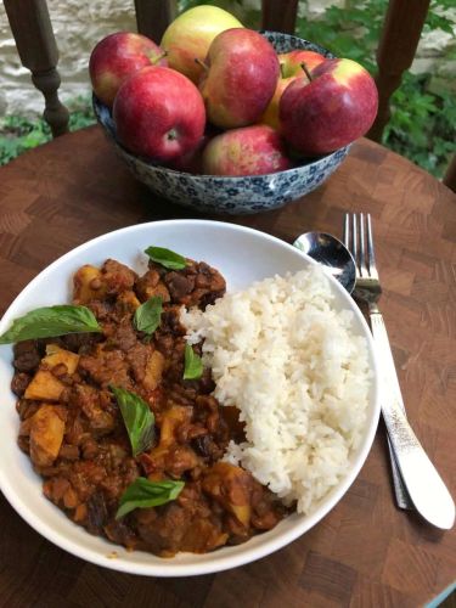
Give me the range from the camera to the patterned blue and white bowl at pixel 225,185. I need it in cm. 59.3 cm
So how far is the patterned blue and white bowl at pixel 225,185 from the bowl of apples at pixel 228,111 in cm? 6.6 cm
is the green apple at pixel 195,38 closer than 200 cm to the camera yep
